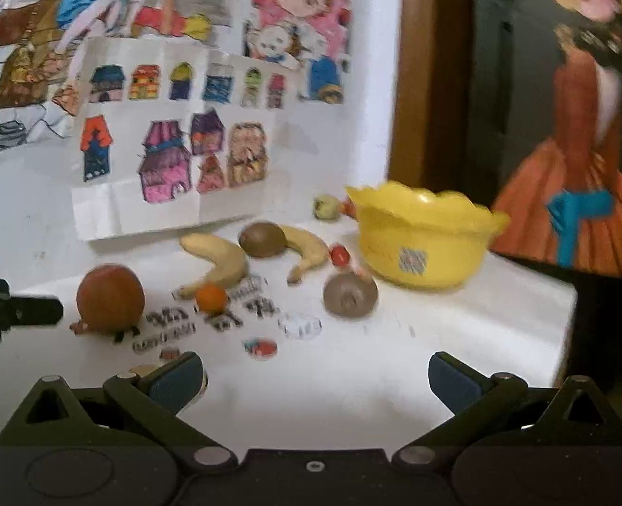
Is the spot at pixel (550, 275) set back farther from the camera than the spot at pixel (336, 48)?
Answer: yes
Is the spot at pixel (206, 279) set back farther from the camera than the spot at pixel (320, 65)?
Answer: no
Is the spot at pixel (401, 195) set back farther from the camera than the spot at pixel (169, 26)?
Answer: yes
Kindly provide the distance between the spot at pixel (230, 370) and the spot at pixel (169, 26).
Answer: 0.432 m
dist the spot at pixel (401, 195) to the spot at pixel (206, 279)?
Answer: 0.324 m
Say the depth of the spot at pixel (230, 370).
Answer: 0.264 m
